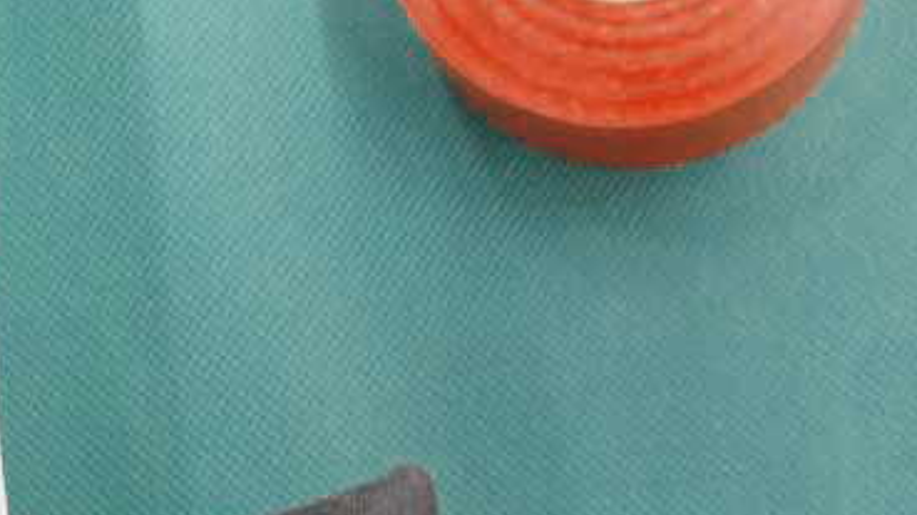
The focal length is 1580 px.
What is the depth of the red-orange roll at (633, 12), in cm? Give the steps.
True size ≈ 6.6 cm
Edges: (406, 12), (861, 12)
Apparent size = 861 - 406 = 455 px
Depth = focal length · true size / apparent size = 1580 · 6.6 / 455 = 22.9 cm
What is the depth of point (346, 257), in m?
0.24
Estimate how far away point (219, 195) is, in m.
0.24
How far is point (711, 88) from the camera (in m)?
0.22
